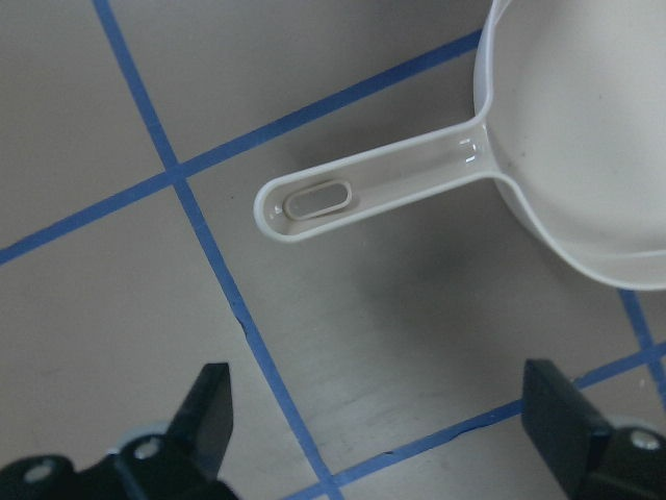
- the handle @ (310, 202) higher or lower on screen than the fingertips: Higher
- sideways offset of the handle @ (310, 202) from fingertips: Left: 0.03 m
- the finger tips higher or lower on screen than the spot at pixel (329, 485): Higher
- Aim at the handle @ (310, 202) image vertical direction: Up
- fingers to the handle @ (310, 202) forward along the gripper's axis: 0.10 m
